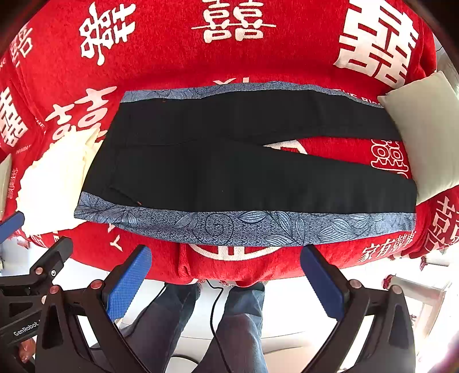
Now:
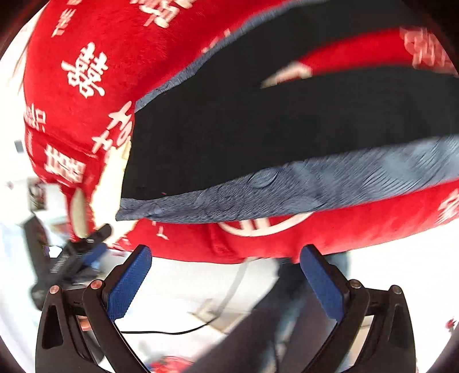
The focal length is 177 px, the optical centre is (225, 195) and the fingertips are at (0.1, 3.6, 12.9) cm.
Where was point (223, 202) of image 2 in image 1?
[211, 228]
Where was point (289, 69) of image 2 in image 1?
[291, 143]
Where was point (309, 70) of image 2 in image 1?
[305, 149]
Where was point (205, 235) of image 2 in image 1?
[172, 254]
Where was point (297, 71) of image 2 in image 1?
[296, 146]
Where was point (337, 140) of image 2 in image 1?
[315, 201]
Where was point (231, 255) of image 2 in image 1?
[193, 275]
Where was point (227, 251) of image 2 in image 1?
[189, 271]
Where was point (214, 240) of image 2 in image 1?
[182, 260]
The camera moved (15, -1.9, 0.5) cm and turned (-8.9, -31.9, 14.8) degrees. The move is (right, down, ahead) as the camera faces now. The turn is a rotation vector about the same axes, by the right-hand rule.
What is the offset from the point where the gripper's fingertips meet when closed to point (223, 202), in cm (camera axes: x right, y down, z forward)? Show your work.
Match in image 1: (211, 228)
Lens distortion: small
With the camera's turn undone = (211, 228) rotated by (8.9, 31.9, -14.8) degrees = (322, 191)
Parallax in x = 322 - 223 = 99 px
Pixels from centre = 322 - 225 = 97 px
Depth = (focal length * move right - pixels from centre * move ahead) / parallax = (177 * 15 - 97 * 0.5) / 99 = (2655 - 48.5) / 99 = 2606.5 / 99 = 26.3 cm
Right of the camera = (x - centre x) * depth / focal length = (223 - 225) * 26.3 / 177 = -0.3 cm
Down from the camera = (y - centre y) * depth / focal length = (202 - 195) * 26.3 / 177 = 1.0 cm
Offset = (right, down, depth) - fingertips = (-0.3, 1.0, 26.3) - (0.1, 3.6, 12.9) = (-0.4, -2.6, 13.4) cm
Between the fingers? no
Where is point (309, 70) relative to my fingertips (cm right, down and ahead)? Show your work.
Match in image 1: (305, 149)
Lens distortion: too large to triangulate
Depth by eye ~ 18.8 cm
Right of the camera ~ 12.1 cm
Down from the camera ~ -18.2 cm
Offset = (right, down, depth) - fingertips = (12.1, -18.2, 18.8) - (0.1, 3.6, 12.9) = (12.0, -21.8, 5.9) cm
Between the fingers? no
